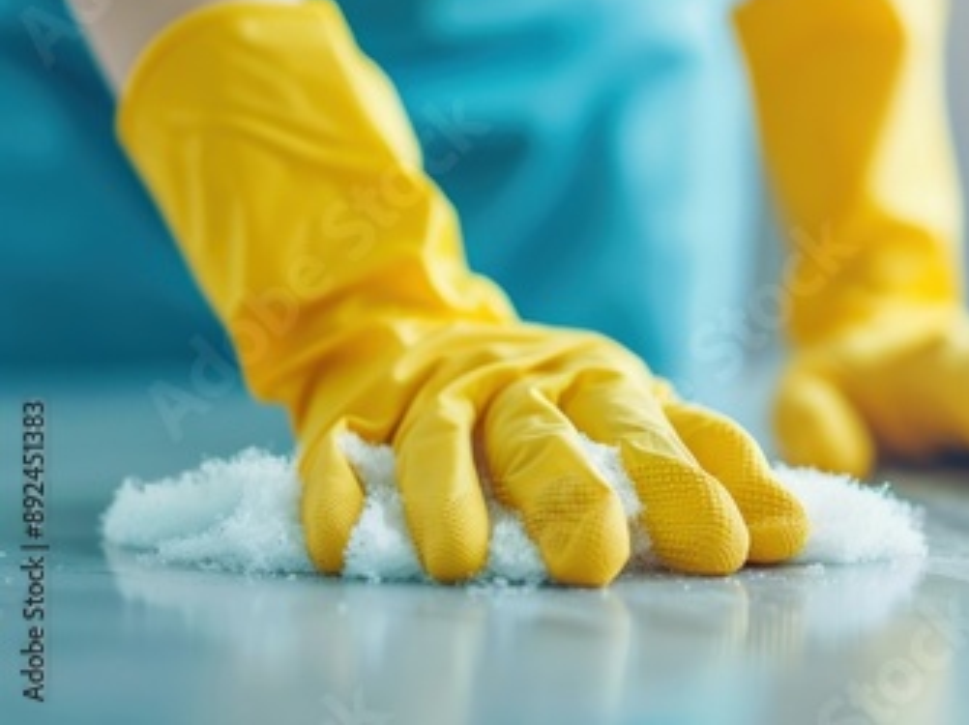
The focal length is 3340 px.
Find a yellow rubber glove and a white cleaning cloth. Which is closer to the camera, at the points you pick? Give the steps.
Yellow rubber glove: at (410, 317), depth ~ 100.1 cm
White cleaning cloth: at (381, 537), depth ~ 88.2 cm
Compare the depths: 88.2 < 100.1
Closer to the camera: white cleaning cloth
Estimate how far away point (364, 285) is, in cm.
100.5
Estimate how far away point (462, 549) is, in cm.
87.0
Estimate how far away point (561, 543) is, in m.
0.870
